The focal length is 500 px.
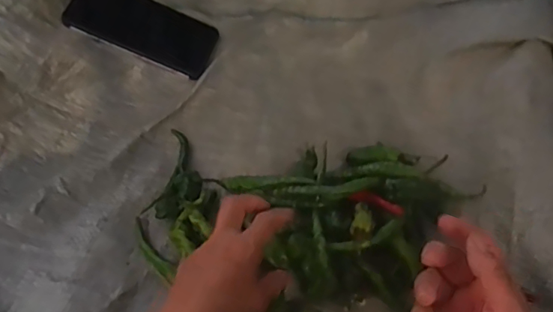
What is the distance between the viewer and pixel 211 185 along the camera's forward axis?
51.8cm

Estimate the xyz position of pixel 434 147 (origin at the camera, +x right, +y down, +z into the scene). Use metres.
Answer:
(0.168, -0.009, 0.530)

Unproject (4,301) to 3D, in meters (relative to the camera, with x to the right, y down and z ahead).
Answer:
(-0.233, 0.125, 0.428)

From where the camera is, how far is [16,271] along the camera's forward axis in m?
0.450

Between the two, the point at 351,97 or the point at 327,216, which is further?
the point at 351,97

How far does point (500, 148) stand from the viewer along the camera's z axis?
0.468m

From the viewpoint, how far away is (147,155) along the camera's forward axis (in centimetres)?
54.2

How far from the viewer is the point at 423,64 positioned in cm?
56.3

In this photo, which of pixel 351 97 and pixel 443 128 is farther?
pixel 351 97

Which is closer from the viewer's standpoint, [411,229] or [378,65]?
[411,229]

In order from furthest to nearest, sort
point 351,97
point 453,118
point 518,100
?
point 351,97
point 453,118
point 518,100

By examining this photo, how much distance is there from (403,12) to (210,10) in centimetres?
24.6

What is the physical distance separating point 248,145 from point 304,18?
20.5 centimetres

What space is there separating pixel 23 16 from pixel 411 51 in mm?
431

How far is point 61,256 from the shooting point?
460mm

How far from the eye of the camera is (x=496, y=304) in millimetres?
332

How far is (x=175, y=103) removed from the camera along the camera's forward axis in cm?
56.8

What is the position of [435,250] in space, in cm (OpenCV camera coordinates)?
(11.8, 7.0, 37.1)

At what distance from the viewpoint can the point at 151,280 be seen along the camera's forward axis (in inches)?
18.34

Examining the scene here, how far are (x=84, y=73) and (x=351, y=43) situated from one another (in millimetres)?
318

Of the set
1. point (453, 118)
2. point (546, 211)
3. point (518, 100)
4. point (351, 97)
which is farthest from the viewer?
point (351, 97)

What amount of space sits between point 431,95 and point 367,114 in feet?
0.238

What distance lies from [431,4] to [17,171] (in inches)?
19.12
